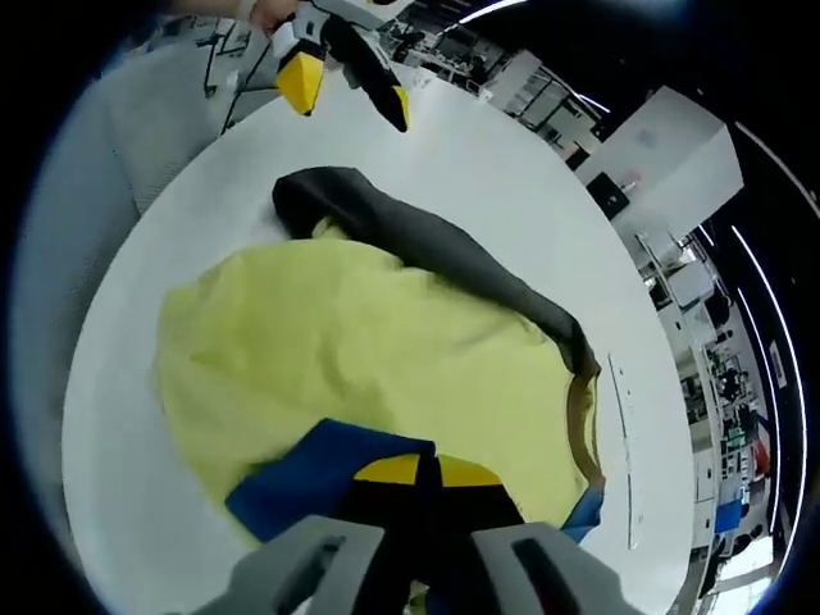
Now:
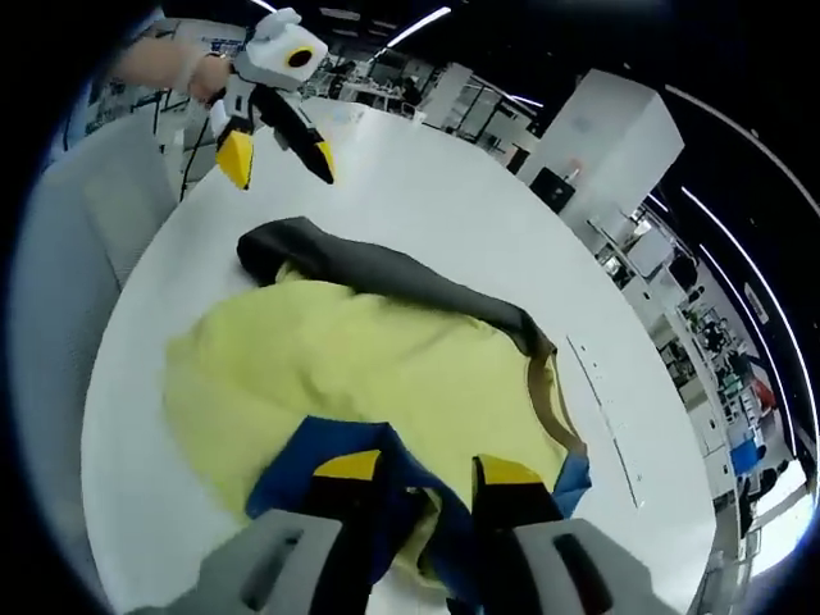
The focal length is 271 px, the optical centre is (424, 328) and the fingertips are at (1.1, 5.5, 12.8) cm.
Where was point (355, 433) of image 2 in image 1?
[386, 440]
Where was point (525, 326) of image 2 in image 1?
[575, 337]
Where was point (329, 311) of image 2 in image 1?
[370, 282]
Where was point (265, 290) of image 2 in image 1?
[299, 243]
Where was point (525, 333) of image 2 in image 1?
[574, 346]
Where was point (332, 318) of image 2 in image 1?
[372, 290]
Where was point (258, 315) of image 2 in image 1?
[283, 274]
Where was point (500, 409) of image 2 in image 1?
[535, 428]
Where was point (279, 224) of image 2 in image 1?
[327, 171]
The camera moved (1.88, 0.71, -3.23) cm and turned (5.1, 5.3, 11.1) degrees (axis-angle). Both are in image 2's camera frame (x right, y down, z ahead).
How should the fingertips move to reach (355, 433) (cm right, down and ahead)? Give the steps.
In image 1: (386, 440)
Lens distortion: small
Without the rotation = (386, 440) rotated by (-5.1, -5.3, -11.1) degrees = (384, 479)
Disparity in y = 479 - 433 = 46 px
Pixels from centre = 479 - 328 = 151 px
Depth = (focal length * move down - pixels from centre * move ahead) / disparity = (271 * 0.71 - 151 * (-3.23)) / 46 = (192.41 - (-487.73)) / 46 = 680.14 / 46 = 14.8 cm
Right of the camera: about -4.0 cm
Down from the camera: about 6.2 cm
From the fingertips = (right, down, depth) - fingertips = (-4.0, 6.2, 14.8) - (1.1, 5.5, 12.8) = (-5.1, 0.7, 2.0) cm
Between the fingers? no
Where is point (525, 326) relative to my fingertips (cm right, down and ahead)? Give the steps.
In image 1: (575, 337)
Lens distortion: too large to triangulate
Depth: about 31.5 cm
Right of the camera: about 12.5 cm
Down from the camera: about -0.3 cm
From the fingertips = (right, down, depth) - fingertips = (12.5, -0.3, 31.5) - (1.1, 5.5, 12.8) = (11.4, -5.8, 18.7) cm
Between the fingers? no
